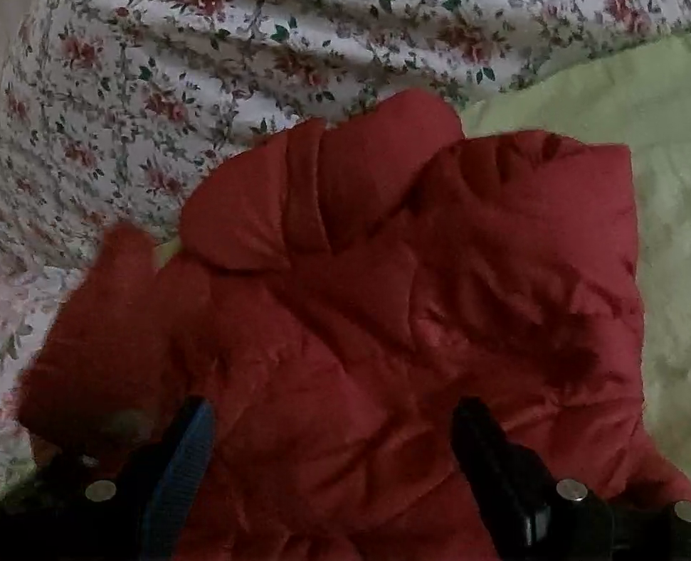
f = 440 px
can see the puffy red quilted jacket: yes
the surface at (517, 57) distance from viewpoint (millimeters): 311
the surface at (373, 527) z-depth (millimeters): 173
